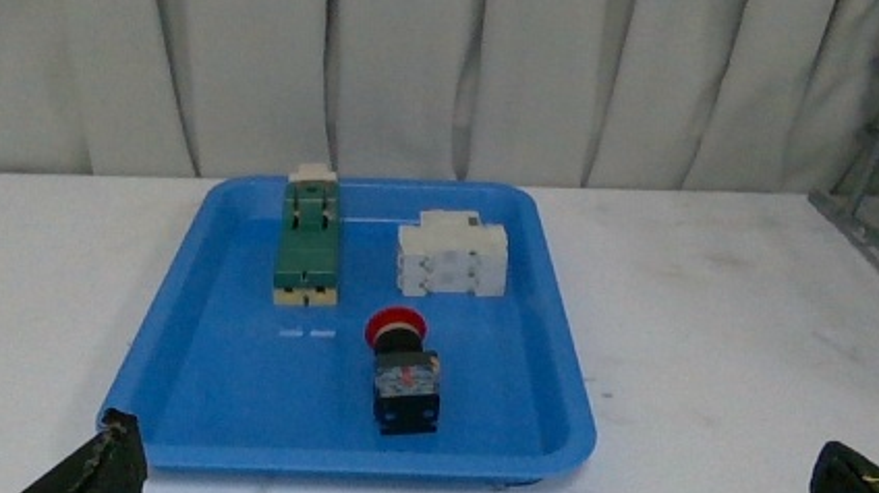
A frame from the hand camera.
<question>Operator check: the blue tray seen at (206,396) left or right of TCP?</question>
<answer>Left</answer>
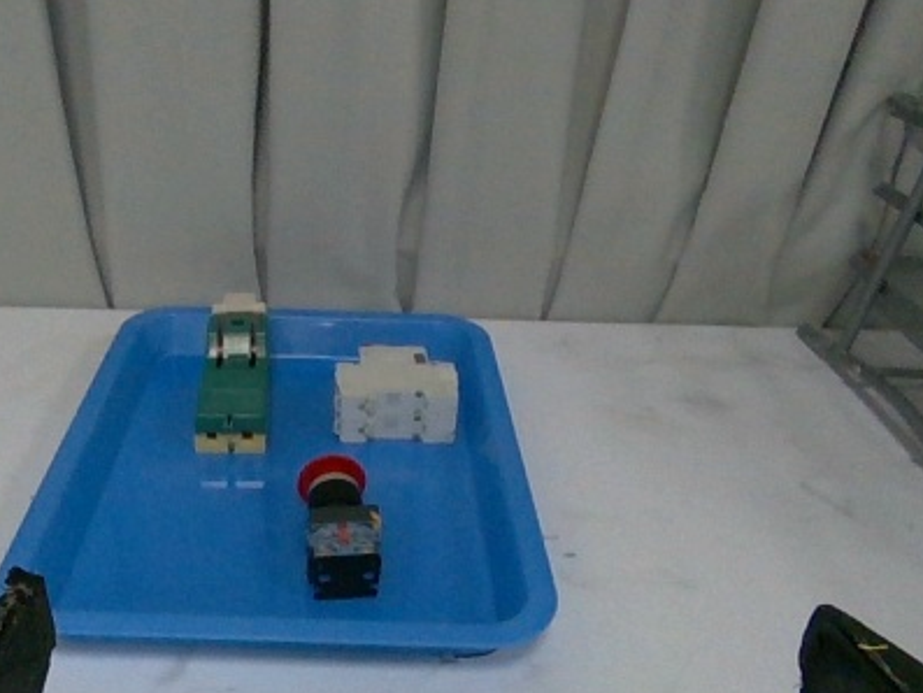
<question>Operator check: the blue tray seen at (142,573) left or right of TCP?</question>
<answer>Left</answer>
